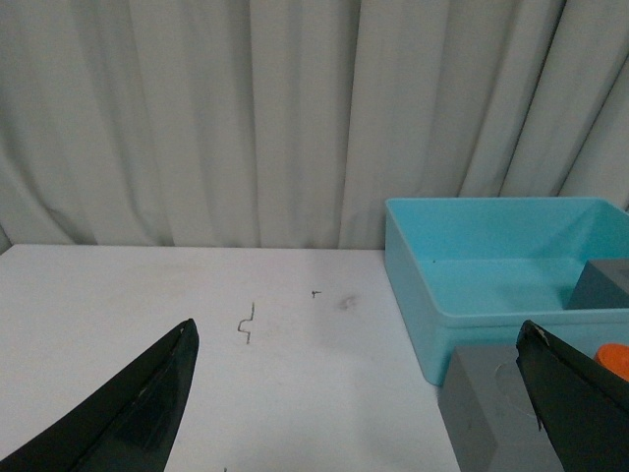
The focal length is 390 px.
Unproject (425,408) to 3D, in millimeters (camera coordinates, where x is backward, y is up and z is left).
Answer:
(-380, -162, -108)

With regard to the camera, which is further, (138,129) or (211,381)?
(138,129)

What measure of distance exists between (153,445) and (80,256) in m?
0.612

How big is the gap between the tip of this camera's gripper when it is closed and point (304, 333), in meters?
0.374

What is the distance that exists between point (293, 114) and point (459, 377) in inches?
13.72

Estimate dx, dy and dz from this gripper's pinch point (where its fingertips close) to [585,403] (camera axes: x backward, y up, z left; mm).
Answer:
(24, -11, -45)

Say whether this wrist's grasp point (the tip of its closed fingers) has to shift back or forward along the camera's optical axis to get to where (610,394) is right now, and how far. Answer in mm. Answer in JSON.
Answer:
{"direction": "back", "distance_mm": 29}

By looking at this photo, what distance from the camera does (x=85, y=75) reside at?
45.2 centimetres

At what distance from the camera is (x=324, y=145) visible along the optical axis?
514 mm

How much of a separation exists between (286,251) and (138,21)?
1.148 feet

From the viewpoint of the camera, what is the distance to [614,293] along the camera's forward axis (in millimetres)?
414

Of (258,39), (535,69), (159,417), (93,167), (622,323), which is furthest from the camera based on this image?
(93,167)

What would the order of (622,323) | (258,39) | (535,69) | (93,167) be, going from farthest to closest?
1. (93,167)
2. (535,69)
3. (258,39)
4. (622,323)

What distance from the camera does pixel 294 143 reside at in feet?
1.674

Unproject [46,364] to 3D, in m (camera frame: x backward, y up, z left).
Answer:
(-0.421, -0.133, 0.290)

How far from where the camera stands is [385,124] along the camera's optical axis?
489 millimetres

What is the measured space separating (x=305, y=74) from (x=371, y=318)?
0.304m

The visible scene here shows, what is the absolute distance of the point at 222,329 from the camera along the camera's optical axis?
0.468m

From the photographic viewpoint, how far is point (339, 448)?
0.346 m

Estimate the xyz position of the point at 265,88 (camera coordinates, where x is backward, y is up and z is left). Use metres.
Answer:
(-0.466, 0.182, 0.057)

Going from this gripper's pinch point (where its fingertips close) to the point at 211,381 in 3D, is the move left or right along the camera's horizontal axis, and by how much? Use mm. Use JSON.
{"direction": "left", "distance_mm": 115}

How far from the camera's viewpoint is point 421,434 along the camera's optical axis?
35.7 cm

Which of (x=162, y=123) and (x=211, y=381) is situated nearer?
(x=211, y=381)

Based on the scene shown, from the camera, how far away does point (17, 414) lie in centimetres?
37.2

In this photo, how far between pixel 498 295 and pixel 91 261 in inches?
23.05

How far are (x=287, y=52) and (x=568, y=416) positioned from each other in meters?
0.450

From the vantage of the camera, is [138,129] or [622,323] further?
[138,129]
